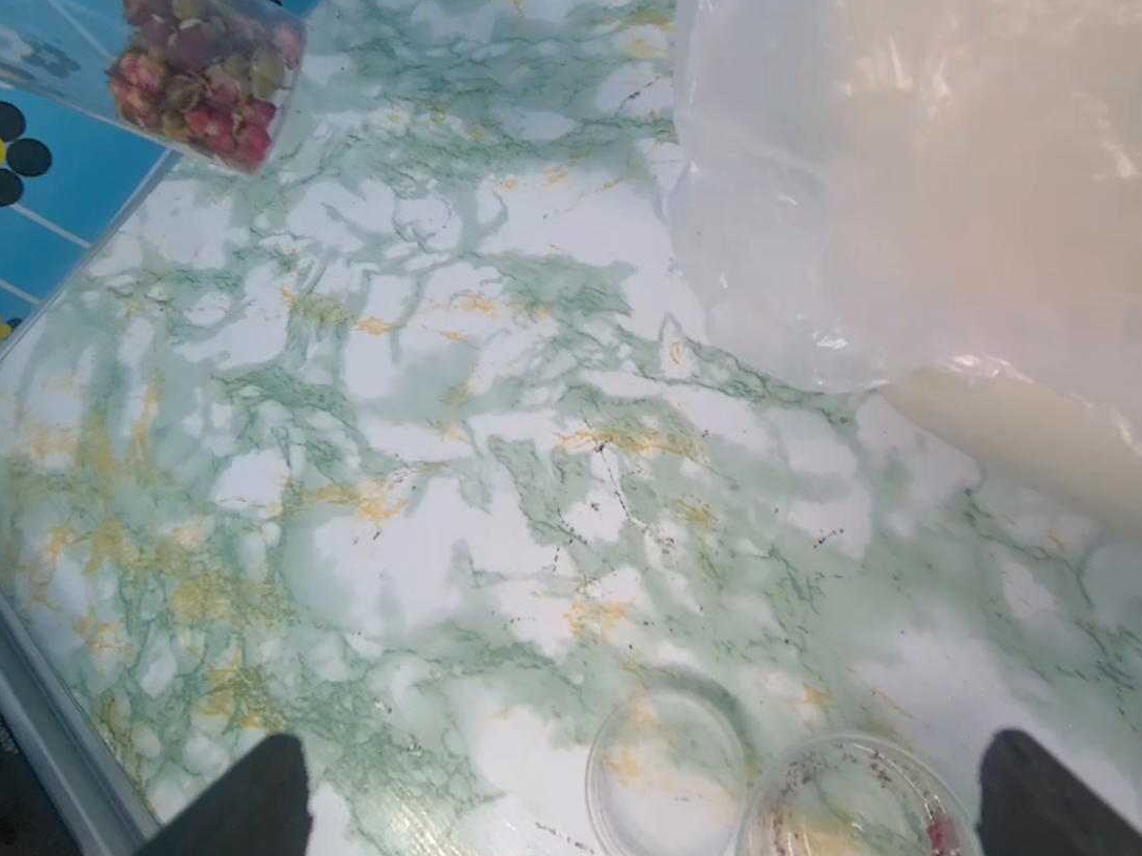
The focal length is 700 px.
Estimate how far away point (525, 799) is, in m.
0.304
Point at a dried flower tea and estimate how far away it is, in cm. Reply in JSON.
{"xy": [207, 74], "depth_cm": 23.6}
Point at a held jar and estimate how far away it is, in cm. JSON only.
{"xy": [90, 19], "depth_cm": 21.6}
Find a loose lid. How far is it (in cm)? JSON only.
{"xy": [663, 785], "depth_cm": 29.4}
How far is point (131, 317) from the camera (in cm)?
48.7
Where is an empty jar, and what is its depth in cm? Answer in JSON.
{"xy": [863, 846], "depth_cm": 27.0}
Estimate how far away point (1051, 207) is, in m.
0.107
